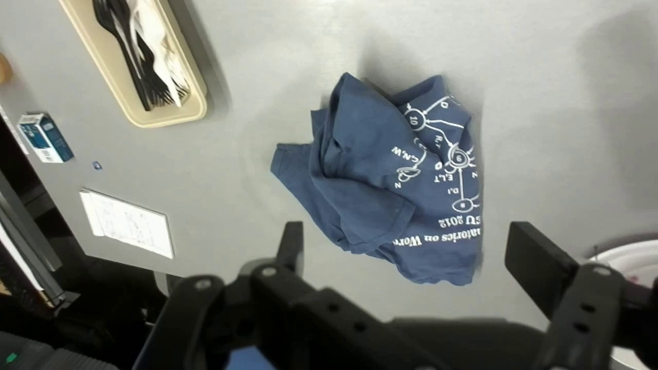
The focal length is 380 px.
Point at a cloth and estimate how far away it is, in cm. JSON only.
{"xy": [380, 179], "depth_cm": 47.5}
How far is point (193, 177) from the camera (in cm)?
67.1
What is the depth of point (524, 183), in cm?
48.8
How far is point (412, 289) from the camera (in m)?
0.674
